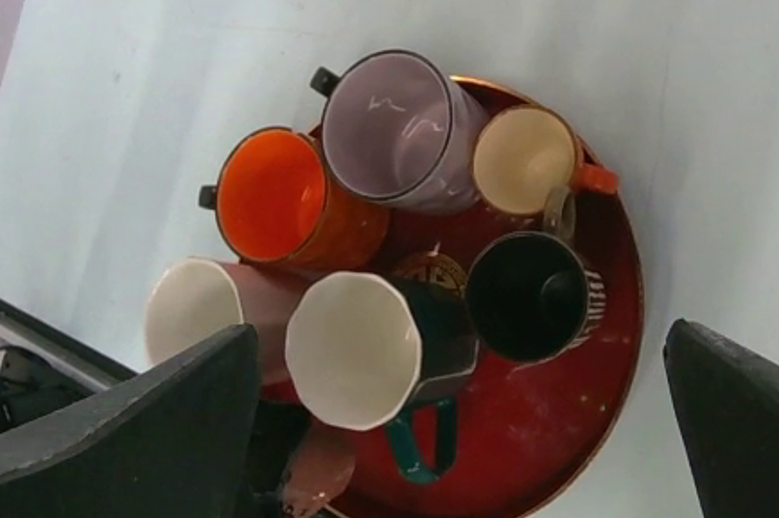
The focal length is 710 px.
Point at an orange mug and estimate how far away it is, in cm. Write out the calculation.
Location: (528, 155)
Edges: (472, 175), (581, 145)
Apparent size = √((581 - 472)² + (175 - 145)²) = 113 px
True size ≈ 6.5 cm
Depth = focal length · true size / apparent size = 710 · 6.5 / 113 = 40.8 cm
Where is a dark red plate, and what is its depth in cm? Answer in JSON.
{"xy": [533, 422], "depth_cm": 44.1}
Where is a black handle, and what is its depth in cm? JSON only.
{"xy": [325, 81], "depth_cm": 44.0}
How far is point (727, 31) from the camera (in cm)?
41.5
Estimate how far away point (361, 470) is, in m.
0.489
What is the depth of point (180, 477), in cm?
10.8
